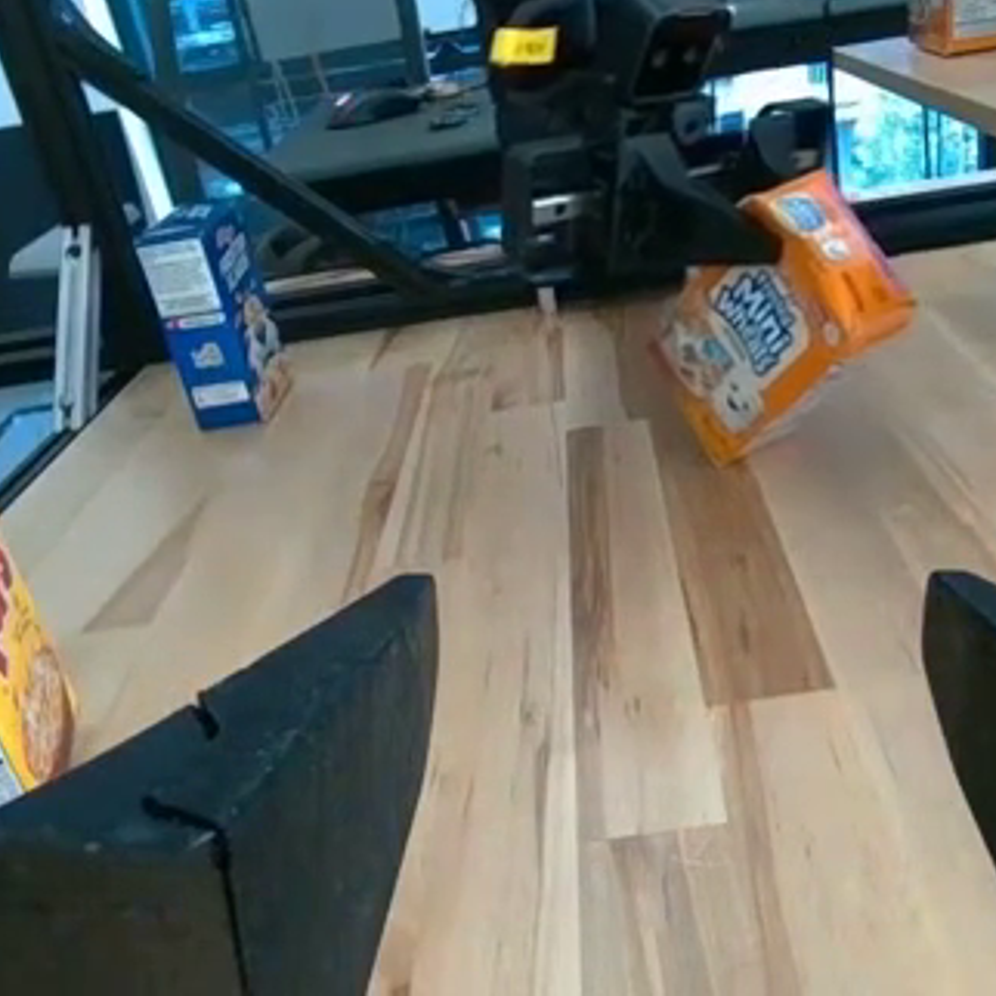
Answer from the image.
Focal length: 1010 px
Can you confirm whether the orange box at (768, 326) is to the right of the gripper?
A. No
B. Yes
B
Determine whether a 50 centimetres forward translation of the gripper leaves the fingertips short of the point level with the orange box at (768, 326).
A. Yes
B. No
B
